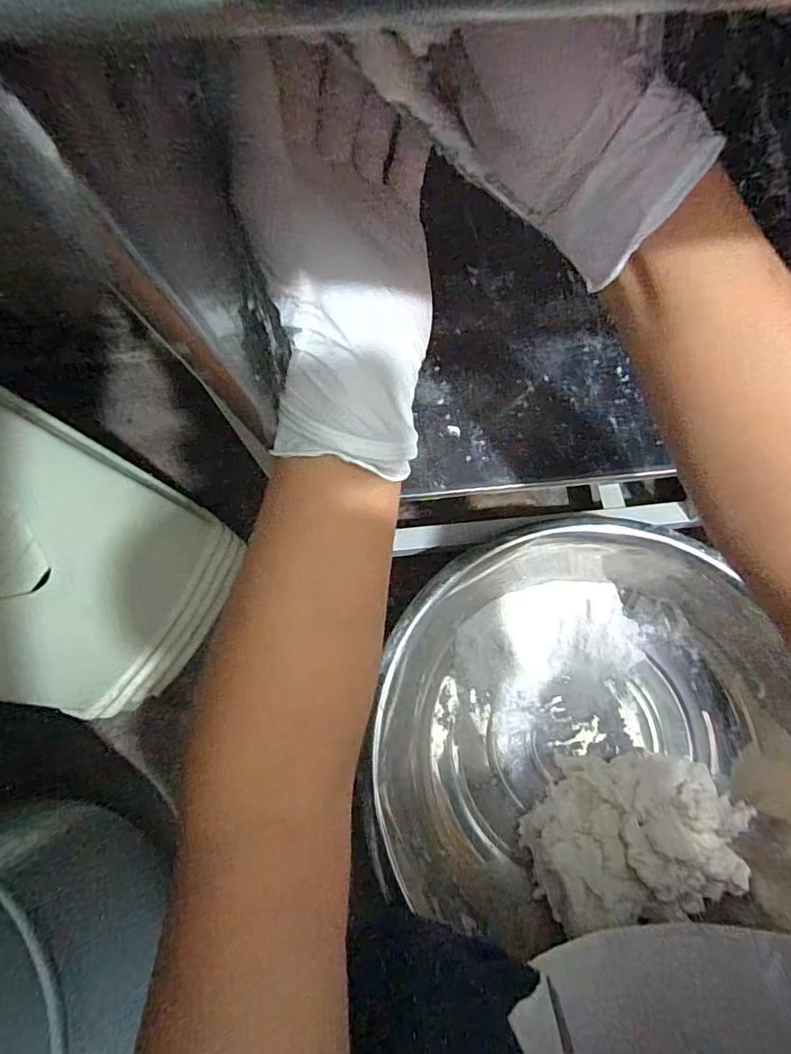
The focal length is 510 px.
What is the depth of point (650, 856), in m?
0.485
